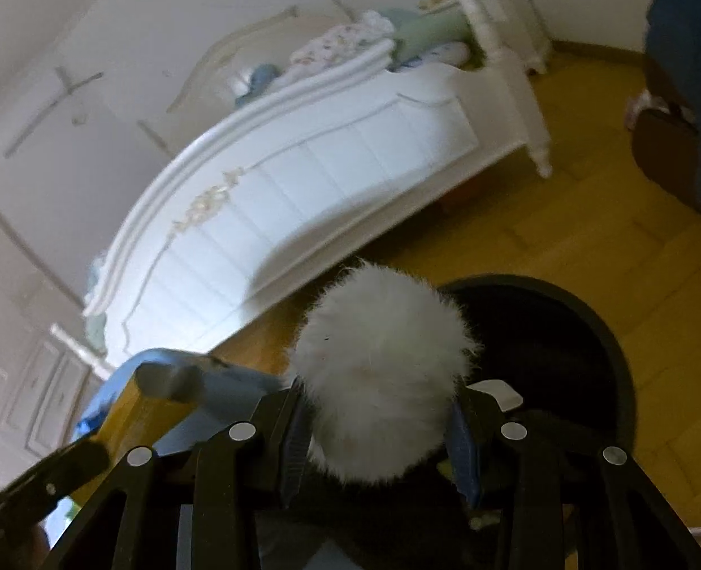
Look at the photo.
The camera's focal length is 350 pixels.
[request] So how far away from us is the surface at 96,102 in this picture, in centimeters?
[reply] 217.2
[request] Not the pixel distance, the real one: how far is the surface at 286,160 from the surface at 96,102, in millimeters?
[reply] 2778
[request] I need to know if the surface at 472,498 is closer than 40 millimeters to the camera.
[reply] no
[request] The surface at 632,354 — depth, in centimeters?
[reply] 51.4
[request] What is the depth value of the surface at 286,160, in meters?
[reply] 0.879
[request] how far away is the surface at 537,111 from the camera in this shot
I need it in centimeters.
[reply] 82.3
